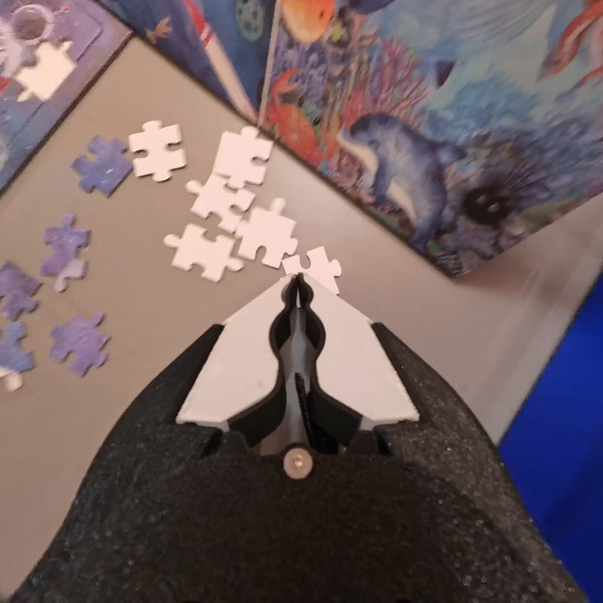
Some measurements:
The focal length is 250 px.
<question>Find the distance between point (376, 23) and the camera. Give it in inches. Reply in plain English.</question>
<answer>The camera sees point (376, 23) at a depth of 4 inches.</answer>
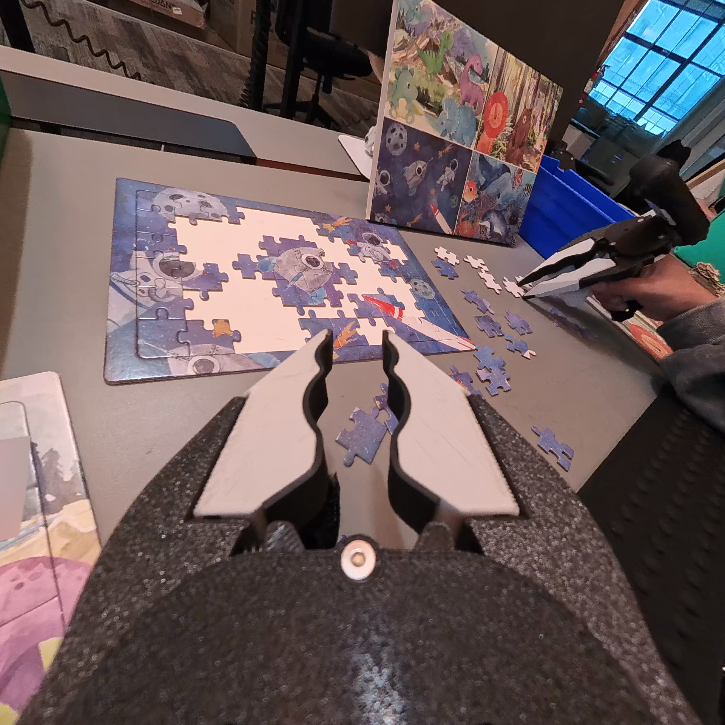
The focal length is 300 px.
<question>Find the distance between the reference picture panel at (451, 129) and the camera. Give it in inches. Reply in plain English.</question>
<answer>The camera sees the reference picture panel at (451, 129) at a depth of 15 inches.</answer>
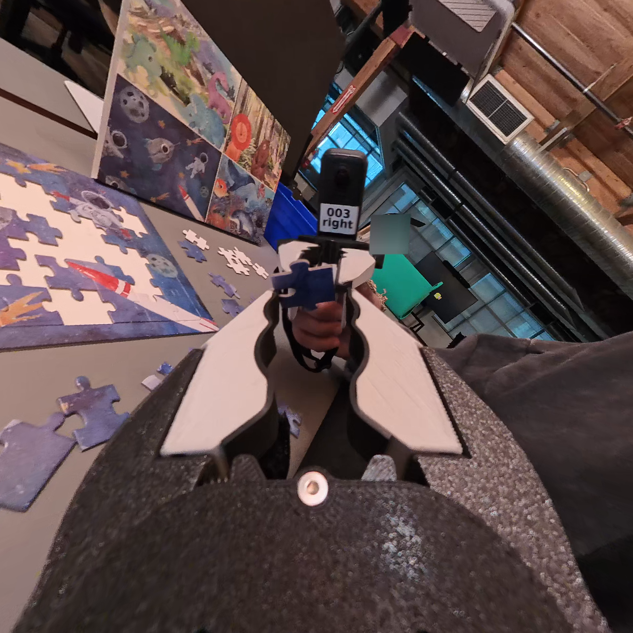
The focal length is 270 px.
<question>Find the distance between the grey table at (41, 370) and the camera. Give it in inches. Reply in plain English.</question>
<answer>The camera sees the grey table at (41, 370) at a depth of 6 inches.</answer>
